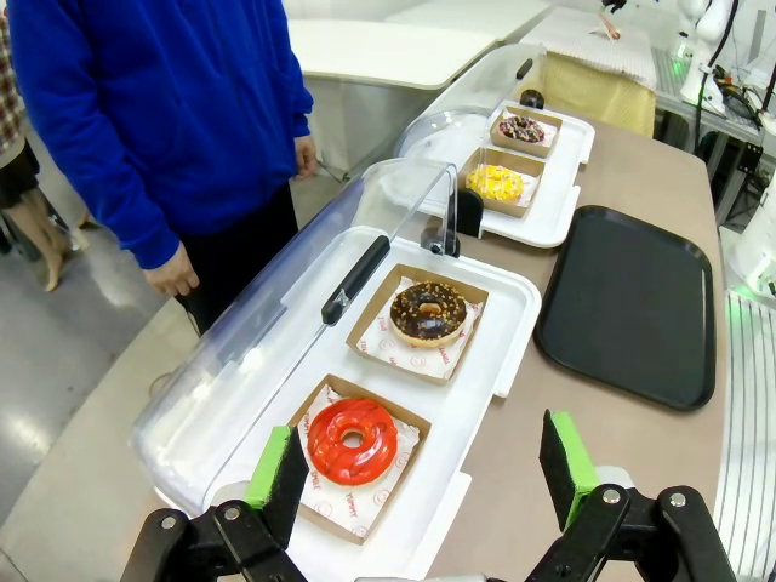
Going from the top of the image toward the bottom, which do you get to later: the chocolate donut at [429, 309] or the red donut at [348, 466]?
the red donut
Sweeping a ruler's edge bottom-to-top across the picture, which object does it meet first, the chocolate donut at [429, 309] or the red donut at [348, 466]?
the red donut
